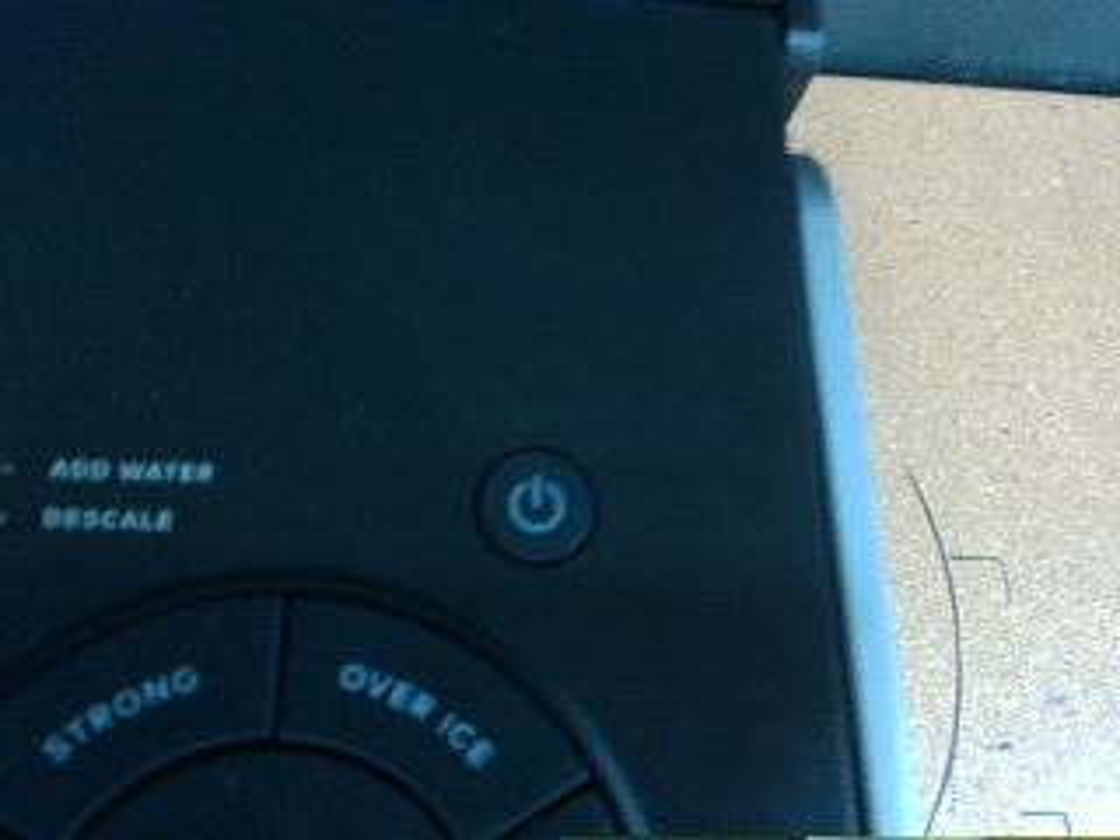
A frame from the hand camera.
I need the width of the round power button near (533,498). Roughly is fine.
1 centimetre

Find the distance between the round power button near (533,498) and the camera.
1. 2 centimetres 2. 6 centimetres 3. 3 centimetres 4. 11 centimetres
4

